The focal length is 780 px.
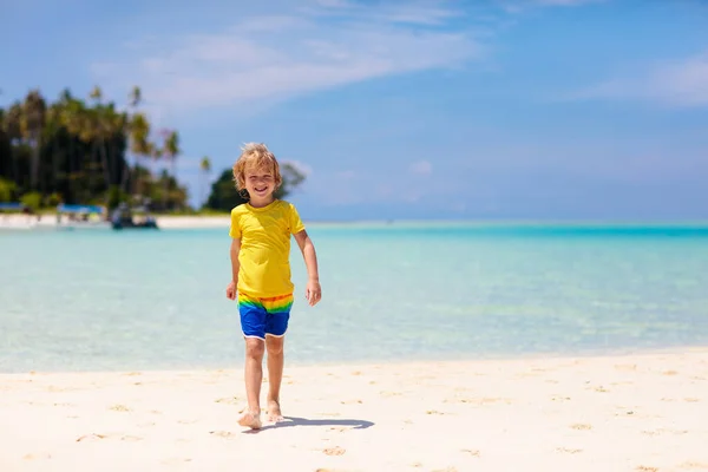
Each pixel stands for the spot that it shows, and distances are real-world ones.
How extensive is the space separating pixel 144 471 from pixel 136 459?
242mm

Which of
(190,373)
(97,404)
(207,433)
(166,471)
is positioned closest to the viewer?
(166,471)

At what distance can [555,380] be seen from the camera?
7.11 m

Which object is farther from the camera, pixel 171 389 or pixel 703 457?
pixel 171 389

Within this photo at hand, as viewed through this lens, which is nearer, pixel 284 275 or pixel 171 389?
pixel 284 275

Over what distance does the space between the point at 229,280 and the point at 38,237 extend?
41.1 meters

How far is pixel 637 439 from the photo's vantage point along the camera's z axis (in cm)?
480

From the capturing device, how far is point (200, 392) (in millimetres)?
6484

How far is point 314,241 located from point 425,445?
200 ft

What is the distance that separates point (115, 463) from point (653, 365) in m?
5.80

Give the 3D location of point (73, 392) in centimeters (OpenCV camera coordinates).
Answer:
(-231, 129, 642)

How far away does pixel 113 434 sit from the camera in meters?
4.85

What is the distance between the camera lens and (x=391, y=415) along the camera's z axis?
5.59m

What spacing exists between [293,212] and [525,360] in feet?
15.0

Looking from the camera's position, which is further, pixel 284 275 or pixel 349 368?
pixel 349 368

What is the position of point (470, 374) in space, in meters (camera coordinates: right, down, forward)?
(1.12, 1.34, 7.53)

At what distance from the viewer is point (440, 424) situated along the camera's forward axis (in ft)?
17.2

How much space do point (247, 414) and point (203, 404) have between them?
1.08m

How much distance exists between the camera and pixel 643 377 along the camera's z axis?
726cm

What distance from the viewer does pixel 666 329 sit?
12047 mm

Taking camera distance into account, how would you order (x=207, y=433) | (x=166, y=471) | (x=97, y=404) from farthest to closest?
(x=97, y=404), (x=207, y=433), (x=166, y=471)

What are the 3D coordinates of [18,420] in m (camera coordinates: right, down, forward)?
(-2.25, 1.24, 5.22)

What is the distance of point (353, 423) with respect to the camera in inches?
209
